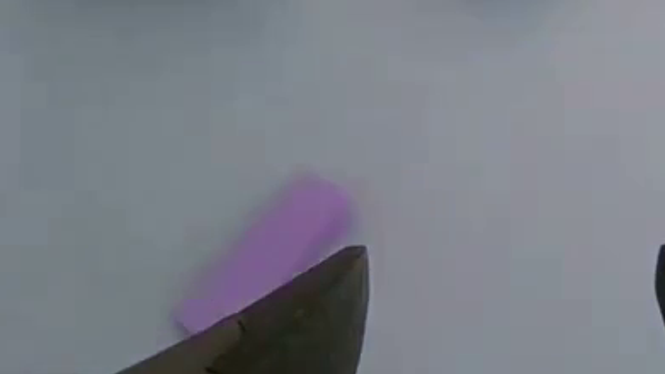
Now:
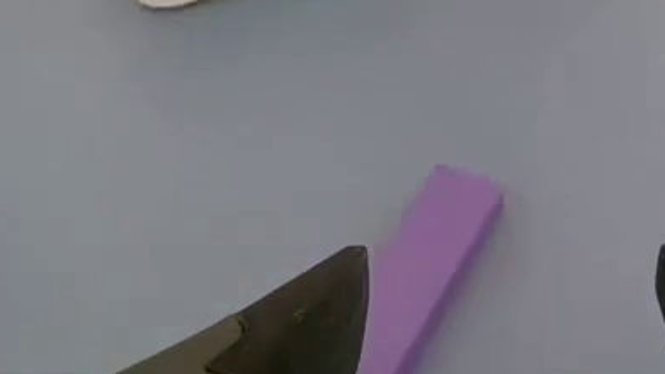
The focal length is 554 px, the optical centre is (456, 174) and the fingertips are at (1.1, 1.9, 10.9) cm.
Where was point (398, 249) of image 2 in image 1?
[250, 242]
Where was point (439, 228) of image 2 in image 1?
[294, 224]
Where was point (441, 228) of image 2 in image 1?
[296, 224]
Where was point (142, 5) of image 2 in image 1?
out of view
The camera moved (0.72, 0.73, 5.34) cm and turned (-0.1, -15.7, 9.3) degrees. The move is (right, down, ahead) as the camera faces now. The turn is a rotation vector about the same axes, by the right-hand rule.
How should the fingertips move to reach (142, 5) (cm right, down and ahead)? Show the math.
In image 1: out of view, so can't triangulate
Depth by eye ≈ 26.1 cm
Right of the camera ≈ -15.0 cm
Down from the camera ≈ -8.0 cm
Offset = (right, down, depth) - fingertips = (-15.0, -8.0, 26.1) - (1.1, 1.9, 10.9) = (-16.1, -9.9, 15.2) cm
Between the fingers? no
